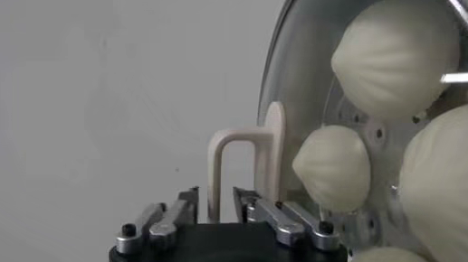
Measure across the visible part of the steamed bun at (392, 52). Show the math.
Physical size ≈ 6.1 cm
Edges: (348, 27), (439, 79)
Size in pixels = √((439 - 348)² + (79 - 27)²) = 105 px
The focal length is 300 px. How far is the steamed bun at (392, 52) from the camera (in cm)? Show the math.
Depth = focal length × physical size / size in pixels = 300 × 6.1 / 105 = 17.4 cm
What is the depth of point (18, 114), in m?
0.541
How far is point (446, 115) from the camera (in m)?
0.134
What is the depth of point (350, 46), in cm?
18.6
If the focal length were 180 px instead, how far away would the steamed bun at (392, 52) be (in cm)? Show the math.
Depth = focal length × physical size / size in pixels = 180 × 6.1 / 105 = 10.5 cm
